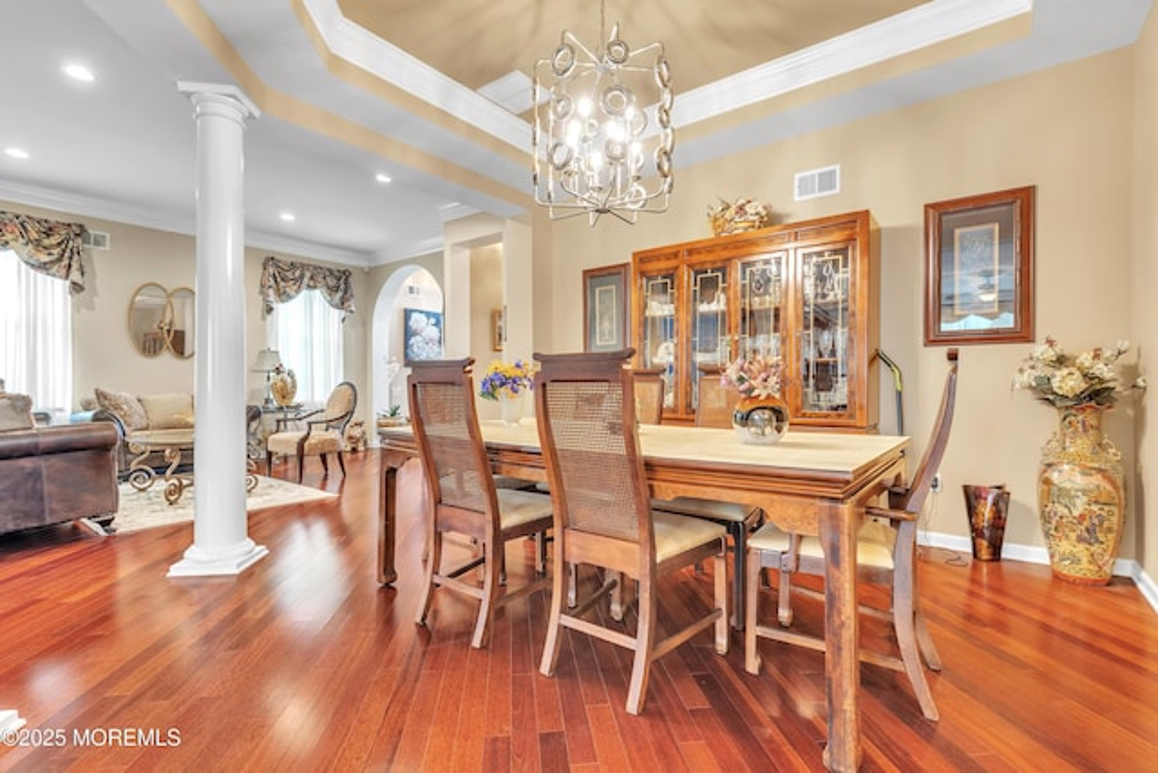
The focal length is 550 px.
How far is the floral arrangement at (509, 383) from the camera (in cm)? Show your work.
Endpoints: (479, 381), (533, 381)
Actual span ≈ 25.1 cm
Span in pixels = 533 − 479 = 54 px
Distance from the camera = focal length × actual span / span in pixels = 550 × 25.1 / 54 = 255.6 cm
